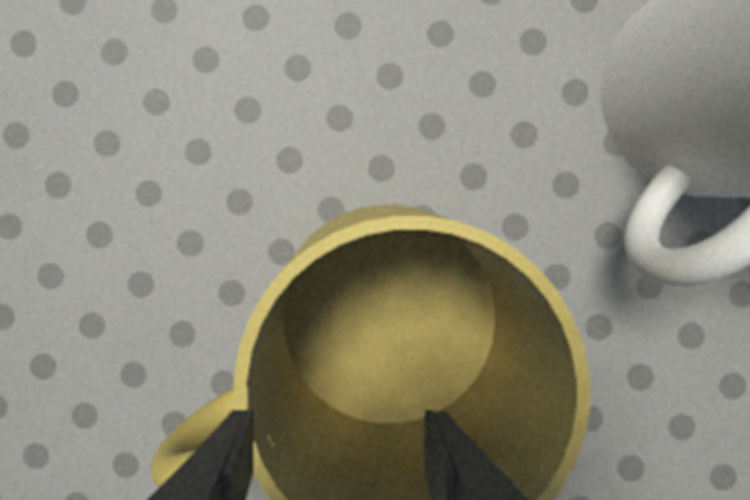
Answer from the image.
Q1. how far till the fingertips are even with the mug at x=393, y=363
Use centimeters. Roughly is fine.
A1. 12 centimeters

Q2. How far into the scene is the spot at pixel x=373, y=423, counting from the camera? Use centimeters. Roughly is fine.
A2. 24 centimeters

Q3. Please report the left/right offset of the mug at x=393, y=363 from the gripper. Use centimeters. Roughly is fine.
A3. right 2 centimeters

Q4. Which way is the spot at pixel x=423, y=373 from the gripper, left or right?
A4. right

Q5. I need the approach-axis distance from the fingertips to the spot at pixel x=423, y=373. Use centimeters. Roughly is fine.
A5. 12 centimeters

